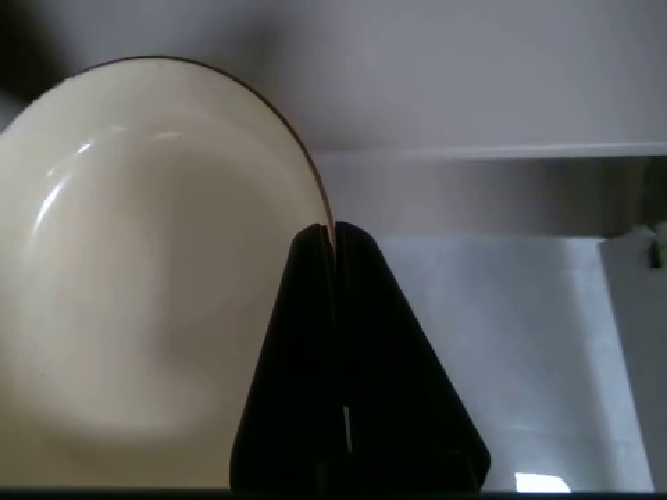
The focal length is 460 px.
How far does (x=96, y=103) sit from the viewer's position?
15.1 centimetres

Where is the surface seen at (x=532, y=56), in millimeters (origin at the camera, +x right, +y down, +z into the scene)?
(110, -107, 258)

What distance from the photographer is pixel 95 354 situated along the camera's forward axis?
0.154 metres

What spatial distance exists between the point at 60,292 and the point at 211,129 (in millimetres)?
82

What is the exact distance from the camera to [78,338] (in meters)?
0.156

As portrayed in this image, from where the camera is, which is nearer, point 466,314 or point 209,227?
point 209,227

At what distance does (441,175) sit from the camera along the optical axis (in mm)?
536

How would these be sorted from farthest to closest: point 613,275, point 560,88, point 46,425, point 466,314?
point 466,314, point 613,275, point 560,88, point 46,425

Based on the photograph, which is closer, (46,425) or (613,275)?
(46,425)

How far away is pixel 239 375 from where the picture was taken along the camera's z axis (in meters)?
0.147

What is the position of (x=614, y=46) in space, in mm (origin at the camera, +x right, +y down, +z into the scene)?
(148, -108, 249)

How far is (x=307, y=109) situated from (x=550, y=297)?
47.1 cm

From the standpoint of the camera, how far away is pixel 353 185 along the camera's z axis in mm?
552

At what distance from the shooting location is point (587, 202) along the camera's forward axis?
0.504m

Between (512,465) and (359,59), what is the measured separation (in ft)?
1.850

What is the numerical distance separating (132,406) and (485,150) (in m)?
0.217

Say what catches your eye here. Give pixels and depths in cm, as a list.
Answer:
- smaller gold-rimmed cream bowl [120, 264]: 15.9 cm

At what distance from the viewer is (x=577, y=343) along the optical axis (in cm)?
60.4
